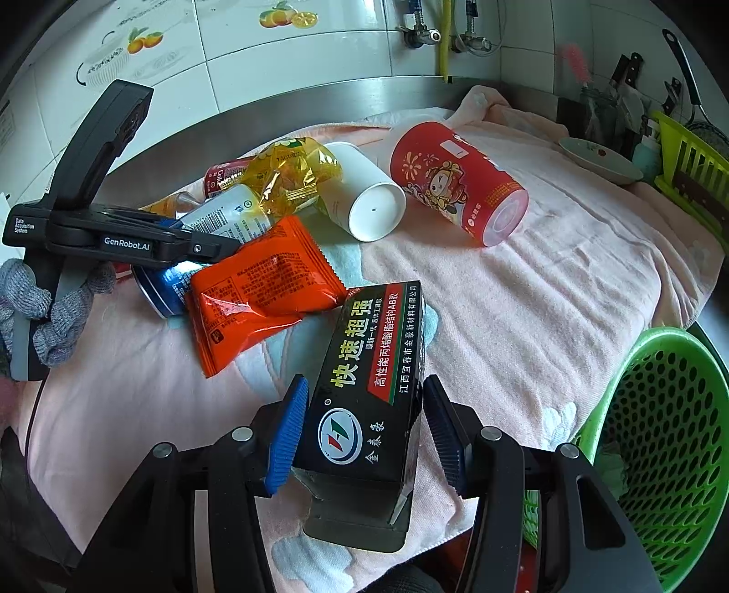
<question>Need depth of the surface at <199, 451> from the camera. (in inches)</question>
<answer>Around 2.7 in.</answer>
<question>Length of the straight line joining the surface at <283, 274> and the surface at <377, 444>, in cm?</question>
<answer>I'd say 12.0 cm.</answer>
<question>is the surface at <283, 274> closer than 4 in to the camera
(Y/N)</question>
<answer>N.</answer>
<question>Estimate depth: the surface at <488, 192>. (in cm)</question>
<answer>Estimated at 16.4 cm.</answer>
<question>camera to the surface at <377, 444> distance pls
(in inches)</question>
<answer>Somewhere near 3.6 in.</answer>
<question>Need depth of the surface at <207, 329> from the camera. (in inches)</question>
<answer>The camera is 6.2 in from the surface at <207, 329>.</answer>
